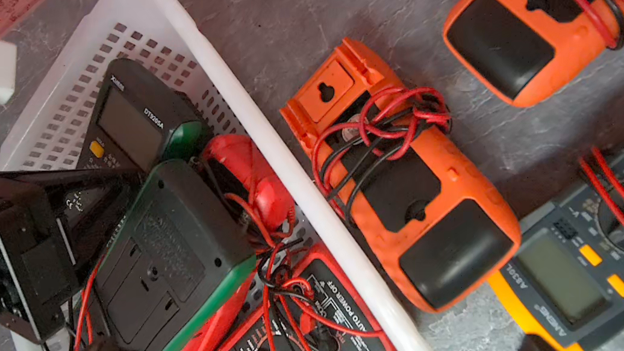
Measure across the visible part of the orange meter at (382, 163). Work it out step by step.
Physical span: about 16.6 cm
Edge pixels: (310, 77), (483, 281)
Span in the image = sqrt((483 - 310)^2 + (281 - 77)^2) = 267 px
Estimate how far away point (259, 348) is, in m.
0.29
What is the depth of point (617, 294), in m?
0.21
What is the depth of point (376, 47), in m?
0.32
